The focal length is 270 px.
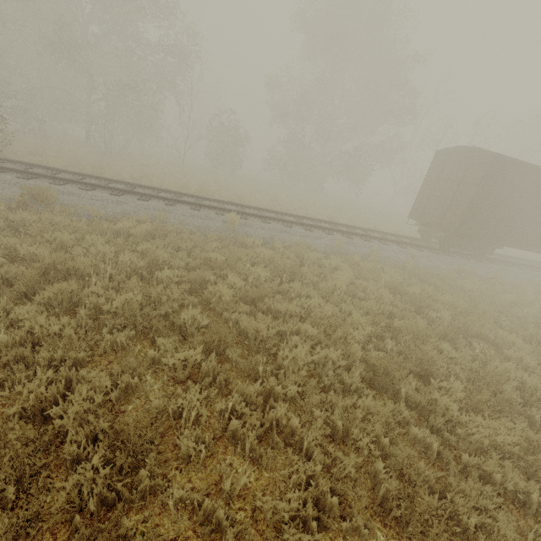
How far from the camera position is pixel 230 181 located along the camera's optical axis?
916 inches

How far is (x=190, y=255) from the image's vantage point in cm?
801

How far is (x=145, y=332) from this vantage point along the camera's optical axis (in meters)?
4.75

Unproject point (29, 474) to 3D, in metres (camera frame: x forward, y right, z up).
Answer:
(2.53, -2.26, -1.91)

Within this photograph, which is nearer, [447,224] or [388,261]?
[388,261]

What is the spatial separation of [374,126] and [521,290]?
20.4m

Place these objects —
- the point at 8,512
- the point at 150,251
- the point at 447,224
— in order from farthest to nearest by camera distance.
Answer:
the point at 447,224
the point at 150,251
the point at 8,512

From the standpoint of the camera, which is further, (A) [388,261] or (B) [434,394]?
(A) [388,261]

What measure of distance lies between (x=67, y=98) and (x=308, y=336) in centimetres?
2899

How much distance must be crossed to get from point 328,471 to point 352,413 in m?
0.83

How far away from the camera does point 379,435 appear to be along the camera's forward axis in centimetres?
378

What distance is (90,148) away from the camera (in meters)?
21.8

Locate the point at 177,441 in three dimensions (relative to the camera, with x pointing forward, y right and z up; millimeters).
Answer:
(3066, -1049, -1940)

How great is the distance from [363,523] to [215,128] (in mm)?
28989

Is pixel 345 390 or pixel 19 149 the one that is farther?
pixel 19 149

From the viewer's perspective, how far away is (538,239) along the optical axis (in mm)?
13688

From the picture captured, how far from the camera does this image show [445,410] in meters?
4.36

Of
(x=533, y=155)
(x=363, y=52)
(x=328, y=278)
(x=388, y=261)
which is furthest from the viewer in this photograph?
(x=533, y=155)

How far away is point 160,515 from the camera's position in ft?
8.91

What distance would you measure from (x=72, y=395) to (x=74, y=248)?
454 centimetres

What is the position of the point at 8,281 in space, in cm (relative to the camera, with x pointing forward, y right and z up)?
(534, -519, -21)

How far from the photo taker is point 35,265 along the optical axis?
526 centimetres

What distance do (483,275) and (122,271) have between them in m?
15.3
